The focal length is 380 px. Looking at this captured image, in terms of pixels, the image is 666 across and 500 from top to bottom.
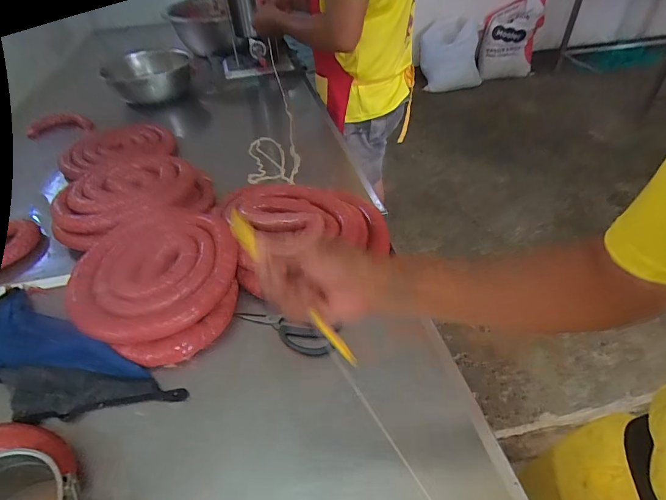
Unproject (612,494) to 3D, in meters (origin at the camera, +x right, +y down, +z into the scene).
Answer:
(0.276, 0.242, 0.372)

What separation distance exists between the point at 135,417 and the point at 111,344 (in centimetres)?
11.7

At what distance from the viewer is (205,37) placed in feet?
4.632

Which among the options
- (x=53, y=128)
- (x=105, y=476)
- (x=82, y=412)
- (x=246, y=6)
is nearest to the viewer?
(x=105, y=476)

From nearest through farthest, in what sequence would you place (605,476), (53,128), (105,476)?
(605,476) → (105,476) → (53,128)

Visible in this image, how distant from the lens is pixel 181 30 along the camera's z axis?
1.454m

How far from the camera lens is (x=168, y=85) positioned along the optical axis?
119.8 centimetres

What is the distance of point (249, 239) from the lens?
1.210 ft

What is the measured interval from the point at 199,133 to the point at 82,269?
99.5cm

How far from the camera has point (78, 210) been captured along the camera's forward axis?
29.45 inches

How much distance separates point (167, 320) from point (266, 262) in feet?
1.060

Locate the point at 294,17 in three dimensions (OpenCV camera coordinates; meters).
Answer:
(-0.095, -0.580, 0.937)

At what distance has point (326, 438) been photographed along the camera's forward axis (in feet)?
1.700

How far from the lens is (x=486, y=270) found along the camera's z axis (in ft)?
1.205

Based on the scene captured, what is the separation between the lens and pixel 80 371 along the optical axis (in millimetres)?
567

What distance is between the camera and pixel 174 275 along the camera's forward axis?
630 millimetres

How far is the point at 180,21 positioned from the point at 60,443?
143.3 centimetres

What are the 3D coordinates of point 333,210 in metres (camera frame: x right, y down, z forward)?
(0.001, -0.081, 0.775)

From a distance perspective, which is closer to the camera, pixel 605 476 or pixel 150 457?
pixel 605 476

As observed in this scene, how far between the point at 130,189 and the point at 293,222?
36.6cm

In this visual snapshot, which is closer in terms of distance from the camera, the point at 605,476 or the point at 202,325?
the point at 605,476

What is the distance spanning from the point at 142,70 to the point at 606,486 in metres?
1.593

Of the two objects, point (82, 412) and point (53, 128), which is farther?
point (53, 128)
